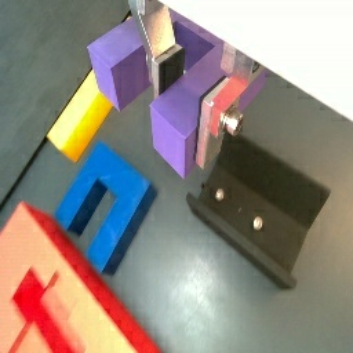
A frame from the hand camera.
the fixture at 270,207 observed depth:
0.252 m
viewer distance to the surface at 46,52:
0.359 m
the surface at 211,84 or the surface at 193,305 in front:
the surface at 211,84
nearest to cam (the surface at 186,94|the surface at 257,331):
the surface at 186,94
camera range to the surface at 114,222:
0.268 m
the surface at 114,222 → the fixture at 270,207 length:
0.188 m
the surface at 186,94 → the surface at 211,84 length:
0.019 m
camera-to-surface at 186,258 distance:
0.265 m
